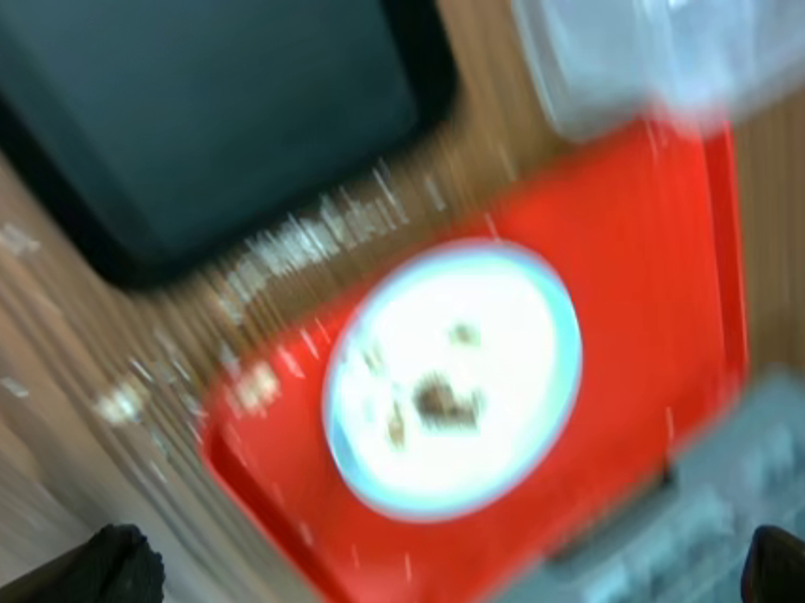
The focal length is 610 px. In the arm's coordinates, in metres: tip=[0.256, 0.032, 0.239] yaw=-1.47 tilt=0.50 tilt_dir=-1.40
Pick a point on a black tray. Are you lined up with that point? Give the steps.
Black tray: at (176, 114)
Spot straight below the gripper: (204, 221)
Error right in the image ≈ -0.005 m
Error up in the image ≈ 0.050 m
Image right, in the arm's axes = (cos(yaw), sin(yaw)) = (cos(-1.47), sin(-1.47)) = (0.101, -0.995)
Image up, in the arm's axes = (-sin(yaw), cos(yaw)) = (0.995, 0.101)
Move = error right × image right + error up × image up = -0.005 × (0.101, -0.995) + 0.050 × (0.995, 0.101) = (0.049, 0.010) m
Target = tip + move = (0.256, 0.032) + (0.049, 0.010) = (0.305, 0.042) m
Distance to move = √(0.049² + 0.010²) = 0.050 m
Lined up (within 0.02 m)? 0.050 ≥ 0.02, so no
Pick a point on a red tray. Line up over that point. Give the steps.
Red tray: at (628, 219)
Spot straight below the gripper: (204, 221)
Error right in the image ≈ 0.280 m
Error up in the image ≈ -0.028 m
Image right, in the arm's axes = (cos(yaw), sin(yaw)) = (cos(-1.47), sin(-1.47)) = (0.101, -0.995)
Image up, in the arm's axes = (-sin(yaw), cos(yaw)) = (0.995, 0.101)
Move = error right × image right + error up × image up = 0.280 × (0.101, -0.995) + (-0.028) × (0.995, 0.101) = (0.000, -0.281) m
Target = tip + move = (0.256, 0.032) + (0.000, -0.281) = (0.256, -0.249) m
Distance to move = √(0.000² + (-0.281)²) = 0.281 m
Already lined up (within 0.02 m)? 0.281 ≥ 0.02, so no
